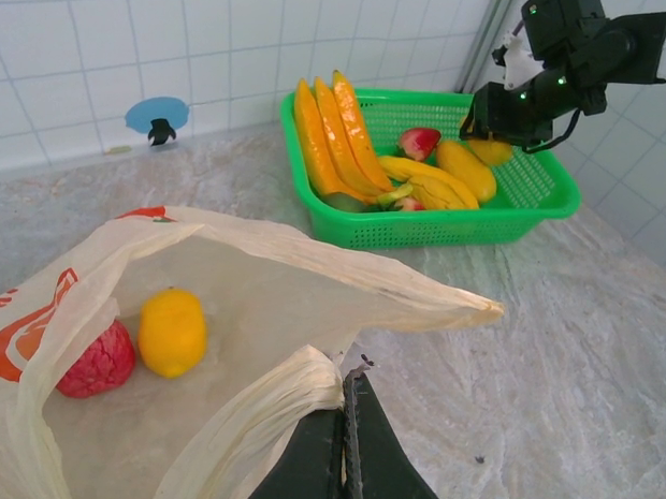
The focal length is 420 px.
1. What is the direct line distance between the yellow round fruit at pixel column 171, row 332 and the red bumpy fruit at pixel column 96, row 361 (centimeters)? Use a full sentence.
The estimated distance from the red bumpy fruit at pixel column 96, row 361 to the yellow round fruit at pixel column 171, row 332 is 6.2 cm.
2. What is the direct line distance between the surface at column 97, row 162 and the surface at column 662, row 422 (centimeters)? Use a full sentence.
The estimated distance from the surface at column 662, row 422 to the surface at column 97, row 162 is 76.3 cm.
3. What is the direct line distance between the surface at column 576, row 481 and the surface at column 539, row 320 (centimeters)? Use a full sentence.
The estimated distance from the surface at column 539, row 320 to the surface at column 576, row 481 is 18.2 cm.
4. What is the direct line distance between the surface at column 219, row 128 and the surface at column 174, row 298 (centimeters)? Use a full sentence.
The estimated distance from the surface at column 174, row 298 to the surface at column 219, row 128 is 37.7 cm.
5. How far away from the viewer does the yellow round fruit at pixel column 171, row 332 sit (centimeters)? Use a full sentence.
The camera is separated from the yellow round fruit at pixel column 171, row 332 by 37.7 cm.
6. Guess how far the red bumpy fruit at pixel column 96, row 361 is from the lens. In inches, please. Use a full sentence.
The distance between the lens and the red bumpy fruit at pixel column 96, row 361 is 13.5 in.
